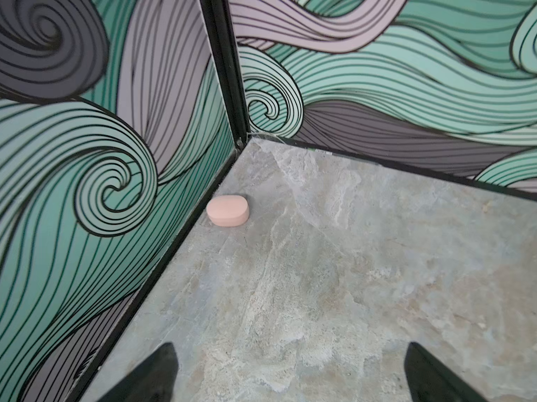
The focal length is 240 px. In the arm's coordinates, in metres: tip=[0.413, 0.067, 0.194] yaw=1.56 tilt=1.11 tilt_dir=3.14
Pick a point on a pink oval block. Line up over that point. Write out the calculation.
Pink oval block: pixel (226, 208)
Spot straight below the gripper: (294, 383)
Error right in the picture ≈ -0.095 m
Error up in the picture ≈ 0.194 m
Picture right, in the arm's axes = (cos(yaw), sin(yaw)) = (cos(1.56), sin(1.56)) = (0.011, 1.000)
Picture up, in the arm's axes = (-sin(yaw), cos(yaw)) = (-1.000, 0.011)
Move = error right × picture right + error up × picture up = -0.095 × (0.011, 1.000) + 0.194 × (-1.000, 0.011) = (-0.195, -0.093) m
New position = tip + move = (0.413, 0.067) + (-0.195, -0.093) = (0.218, -0.026) m
Length of the move = √((-0.195)² + (-0.093)²) = 0.216 m
Already lined up (within 0.02 m)? 0.216 ≥ 0.02, so no
